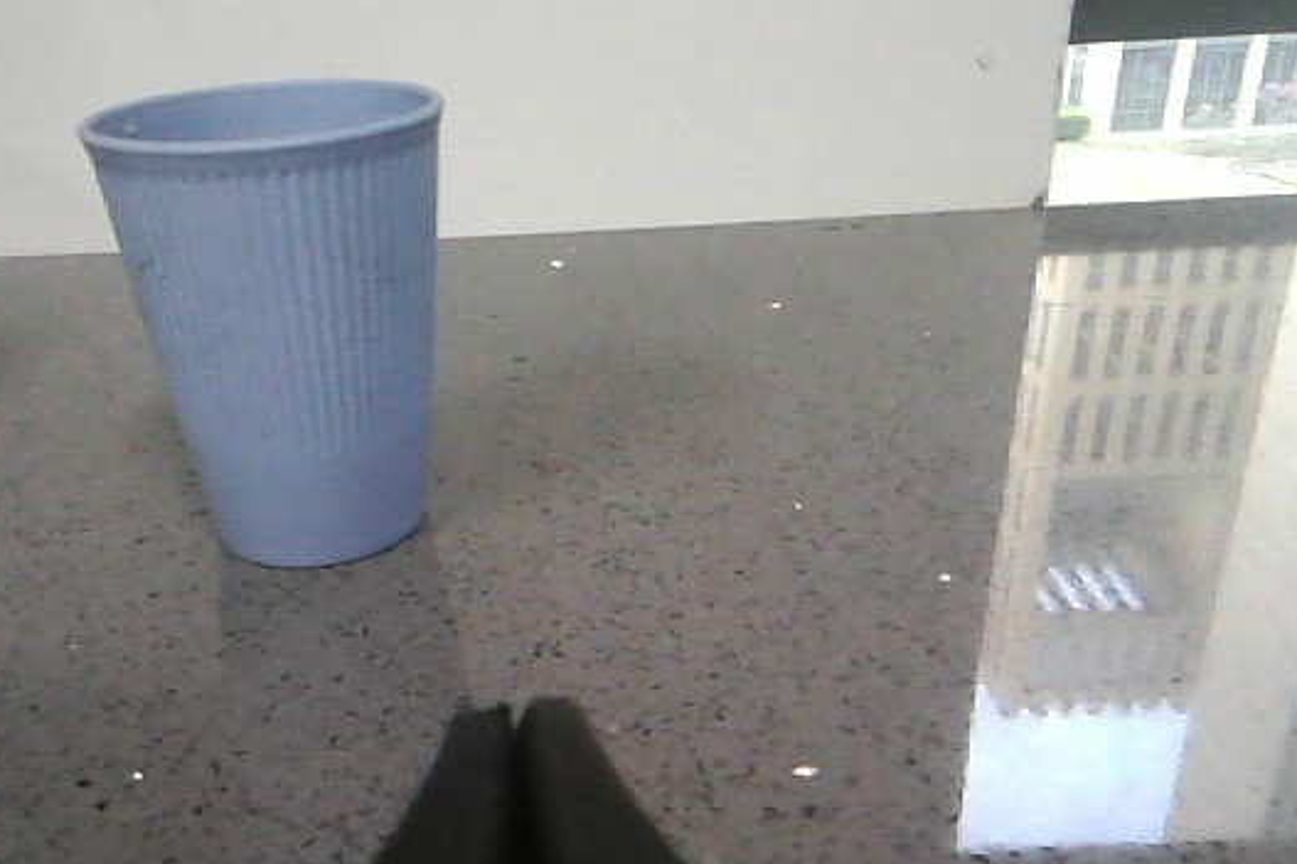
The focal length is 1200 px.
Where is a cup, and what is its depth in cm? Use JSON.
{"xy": [281, 311], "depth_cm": 26.1}
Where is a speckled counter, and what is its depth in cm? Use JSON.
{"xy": [1133, 663], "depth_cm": 25.1}
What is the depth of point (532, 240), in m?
0.552
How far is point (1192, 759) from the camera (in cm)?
22.5
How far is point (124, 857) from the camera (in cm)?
21.5
